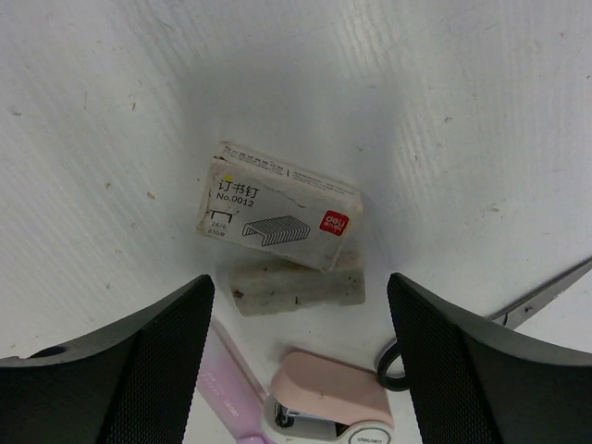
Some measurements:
What's the as-the-crow-flies distance from the white staple box near (x=277, y=215) to the dirty white eraser near (x=296, y=285)?
(A) 7.5 centimeters (B) 0.9 centimeters (C) 3.7 centimeters (D) 1.8 centimeters
(C) 3.7 centimeters
The purple marker near (x=231, y=384) further away than the dirty white eraser near (x=296, y=285)?
(A) Yes (B) No
(A) Yes
Please report the distance between the lens and the white staple box near (x=277, y=215).
(A) 25.2 centimeters (B) 12.5 centimeters (C) 6.2 centimeters
(B) 12.5 centimeters
How much distance separates the camera from the pink stapler near (x=338, y=407)?
(A) 11.1 centimeters (B) 25.7 centimeters (C) 16.9 centimeters (D) 39.0 centimeters
(C) 16.9 centimeters
I'd like the distance from the camera to the surface at (x=73, y=424).
(A) 6.1 centimeters (B) 3.3 centimeters
(A) 6.1 centimeters
From this vantage point, how far off is the surface at (x=124, y=373)?
(A) 7.5 centimeters (B) 11.3 centimeters (C) 17.0 centimeters (D) 25.5 centimeters
(A) 7.5 centimeters
